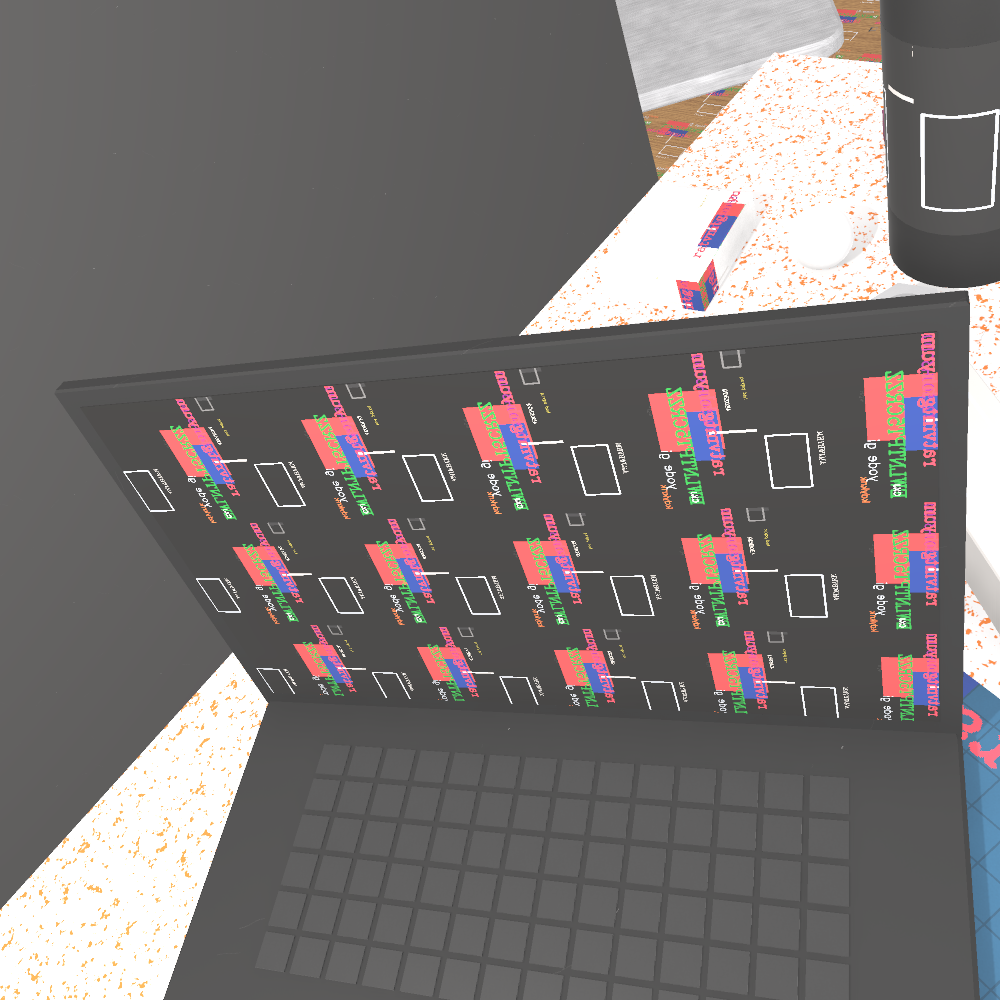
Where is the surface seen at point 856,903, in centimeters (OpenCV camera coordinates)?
(14.4, 16.3, 40.5)

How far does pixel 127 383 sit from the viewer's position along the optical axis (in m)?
0.415

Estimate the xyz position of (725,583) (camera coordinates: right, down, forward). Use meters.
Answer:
(0.091, 0.034, 0.404)

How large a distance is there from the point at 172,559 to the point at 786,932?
1.062 feet

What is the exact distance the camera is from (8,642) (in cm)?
67.9

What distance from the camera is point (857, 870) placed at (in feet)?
1.354

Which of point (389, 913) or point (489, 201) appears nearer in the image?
point (389, 913)

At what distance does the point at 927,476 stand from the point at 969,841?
174 mm

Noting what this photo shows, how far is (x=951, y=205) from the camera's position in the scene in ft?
1.825

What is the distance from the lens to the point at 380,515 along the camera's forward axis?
429 millimetres

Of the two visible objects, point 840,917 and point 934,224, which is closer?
point 840,917

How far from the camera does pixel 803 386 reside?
33.1 centimetres

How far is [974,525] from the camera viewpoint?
0.456 metres

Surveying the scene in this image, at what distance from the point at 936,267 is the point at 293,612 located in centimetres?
42.1

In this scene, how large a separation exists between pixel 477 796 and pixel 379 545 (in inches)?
5.43

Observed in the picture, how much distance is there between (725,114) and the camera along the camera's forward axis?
2.560 ft

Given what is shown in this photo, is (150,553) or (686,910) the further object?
(150,553)

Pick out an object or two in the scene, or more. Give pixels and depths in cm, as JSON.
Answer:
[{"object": "laptop", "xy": [581, 657], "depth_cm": 46.2}]
